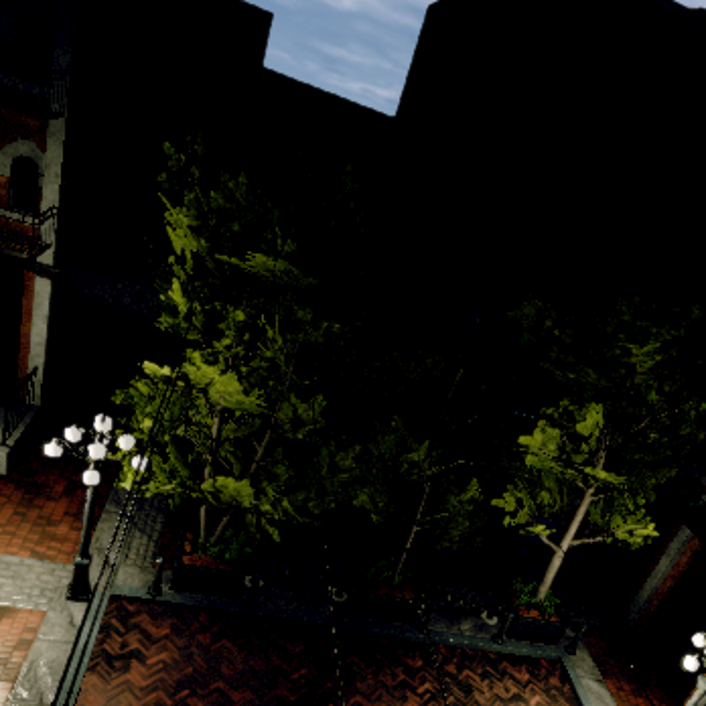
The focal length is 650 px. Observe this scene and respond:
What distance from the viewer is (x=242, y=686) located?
35.1 feet

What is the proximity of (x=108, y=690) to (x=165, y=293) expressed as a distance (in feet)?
21.1

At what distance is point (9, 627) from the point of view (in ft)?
34.4

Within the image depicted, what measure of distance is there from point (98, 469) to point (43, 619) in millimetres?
2871

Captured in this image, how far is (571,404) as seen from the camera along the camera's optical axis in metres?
11.8

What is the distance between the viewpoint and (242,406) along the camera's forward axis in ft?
34.6

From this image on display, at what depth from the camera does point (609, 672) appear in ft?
44.2

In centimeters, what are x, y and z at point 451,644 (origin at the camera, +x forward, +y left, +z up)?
(1307, -212, -629)

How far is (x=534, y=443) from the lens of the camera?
37.9ft

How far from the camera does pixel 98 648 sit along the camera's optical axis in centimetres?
1069

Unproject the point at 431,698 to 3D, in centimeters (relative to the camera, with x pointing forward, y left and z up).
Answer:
(1153, -150, -667)

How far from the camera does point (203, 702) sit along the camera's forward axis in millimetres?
10189

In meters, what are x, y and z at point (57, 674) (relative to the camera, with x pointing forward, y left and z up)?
(9.86, 4.64, -5.08)

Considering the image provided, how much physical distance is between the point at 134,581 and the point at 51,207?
7748mm

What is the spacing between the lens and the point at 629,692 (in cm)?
1302
